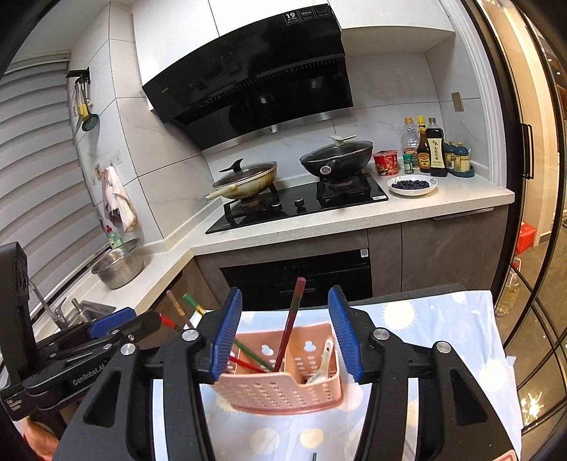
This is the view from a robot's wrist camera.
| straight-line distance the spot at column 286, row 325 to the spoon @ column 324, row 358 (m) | 0.079 |
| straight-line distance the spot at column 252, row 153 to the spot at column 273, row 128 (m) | 0.206 |
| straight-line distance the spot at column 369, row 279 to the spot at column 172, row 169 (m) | 1.029 |
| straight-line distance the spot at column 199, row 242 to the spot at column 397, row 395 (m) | 0.896 |
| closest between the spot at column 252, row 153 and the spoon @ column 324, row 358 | spoon @ column 324, row 358 |
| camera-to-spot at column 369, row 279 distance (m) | 0.771 |
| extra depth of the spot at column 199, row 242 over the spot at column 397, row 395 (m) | 0.808 |
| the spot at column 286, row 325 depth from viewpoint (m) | 0.239 |
